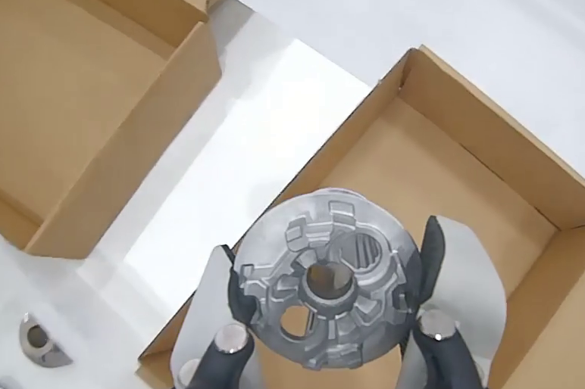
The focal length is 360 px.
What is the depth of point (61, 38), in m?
0.328
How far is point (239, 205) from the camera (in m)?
0.325
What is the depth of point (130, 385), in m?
0.300
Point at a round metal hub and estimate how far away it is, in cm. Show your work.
Position in the image: (326, 253)
Endpoints: (307, 195), (356, 366)
Span in pixels = √((356 − 307)² + (366 − 195)²) = 178 px
Physical span ≈ 5.5 cm
Depth = focal length × physical span / span in pixels = 360 × 5.5 / 178 = 11.1 cm
